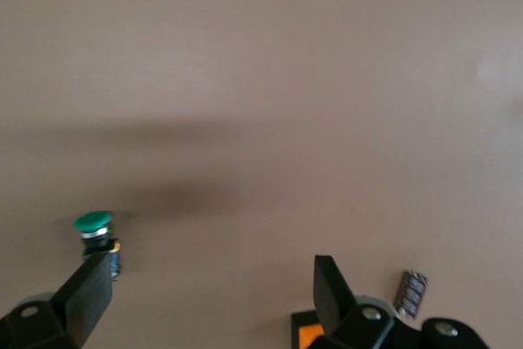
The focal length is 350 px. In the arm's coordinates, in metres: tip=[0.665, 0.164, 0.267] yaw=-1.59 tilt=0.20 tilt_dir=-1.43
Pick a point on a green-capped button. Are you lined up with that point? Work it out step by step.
Green-capped button: at (91, 222)
Where the gripper would land: (183, 168)
Error right in the picture ≈ -0.106 m
Error up in the picture ≈ -0.052 m
Picture right, in the arm's axes = (cos(yaw), sin(yaw)) = (cos(-1.59), sin(-1.59)) = (-0.019, -1.000)
Picture up, in the arm's axes = (-sin(yaw), cos(yaw)) = (1.000, -0.019)
Move = error right · picture right + error up · picture up = -0.106 · (-0.019, -1.000) + (-0.052) · (1.000, -0.019) = (-0.050, 0.107) m
New position = tip + move = (0.665, 0.164) + (-0.050, 0.107) = (0.615, 0.271) m
Length of the move = √((-0.050)² + 0.107²) = 0.118 m
Lined up (within 0.02 m)? 0.118 ≥ 0.02, so no
